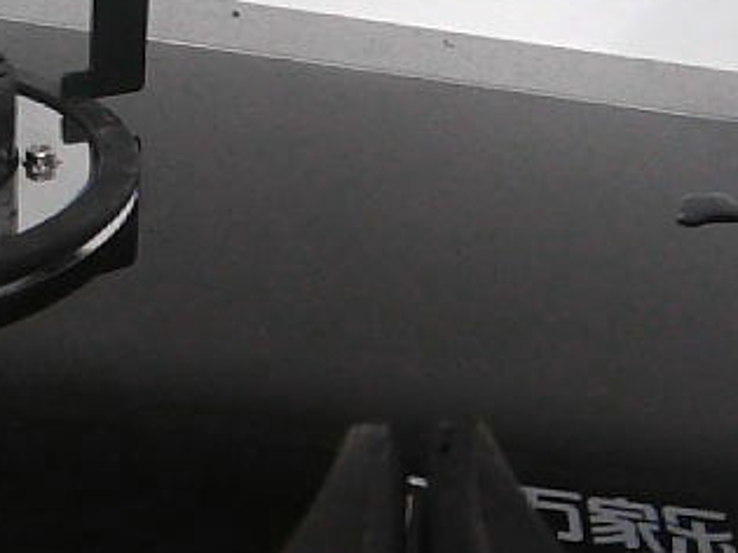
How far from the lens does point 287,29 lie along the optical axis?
537 mm

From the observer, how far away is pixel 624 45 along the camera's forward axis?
0.566 meters

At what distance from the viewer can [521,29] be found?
1.853ft

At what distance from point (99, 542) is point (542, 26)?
40.4 centimetres

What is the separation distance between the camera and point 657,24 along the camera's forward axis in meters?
0.560

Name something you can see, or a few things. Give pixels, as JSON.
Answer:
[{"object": "small puddle", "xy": [708, 209]}]

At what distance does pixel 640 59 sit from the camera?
22.22 inches

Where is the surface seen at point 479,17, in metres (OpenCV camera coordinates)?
(0.055, -0.128, 0.563)

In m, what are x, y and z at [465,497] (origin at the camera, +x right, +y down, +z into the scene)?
(0.008, 0.018, 0.098)

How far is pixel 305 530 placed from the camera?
0.093 meters

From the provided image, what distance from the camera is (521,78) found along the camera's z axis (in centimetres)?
51.2

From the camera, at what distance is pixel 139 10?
38.9cm
